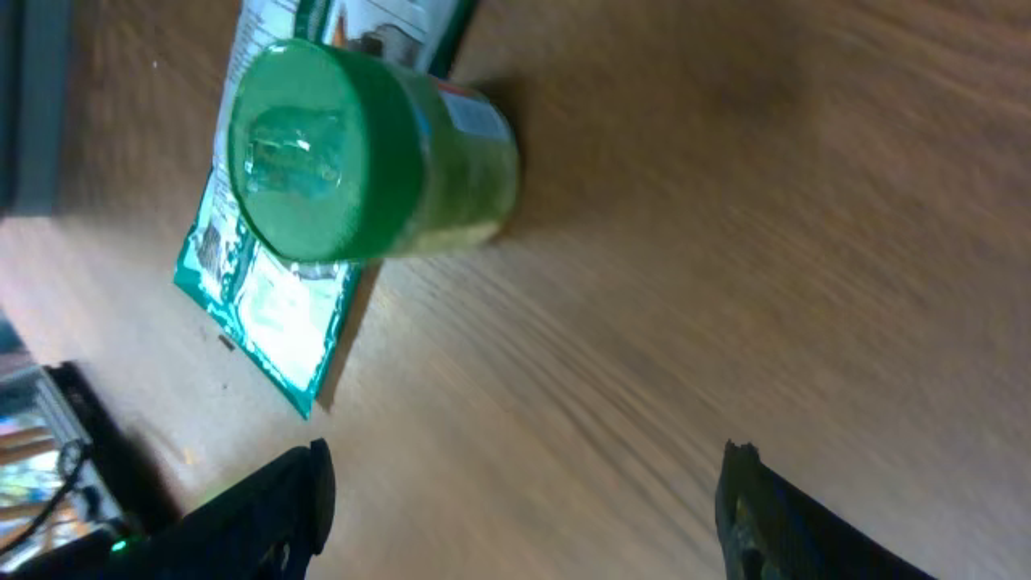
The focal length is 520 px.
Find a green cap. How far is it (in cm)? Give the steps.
Position in the image: (327, 169)
Edges: (320, 45), (331, 259)
Apparent size = sqrt((331 - 320)^2 + (259 - 45)^2) = 214 px
Real size ≈ 5.9 cm
Depth = focal length * real size / apparent size = 520 * 5.9 / 214 = 14.3 cm
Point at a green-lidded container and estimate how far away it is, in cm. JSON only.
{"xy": [374, 155], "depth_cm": 14.1}
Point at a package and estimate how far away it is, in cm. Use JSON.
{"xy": [277, 303], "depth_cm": 27.9}
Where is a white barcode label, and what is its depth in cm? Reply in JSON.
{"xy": [477, 120], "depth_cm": 18.2}
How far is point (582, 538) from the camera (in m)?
0.22
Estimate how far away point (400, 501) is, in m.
0.27
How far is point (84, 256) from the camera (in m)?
0.44
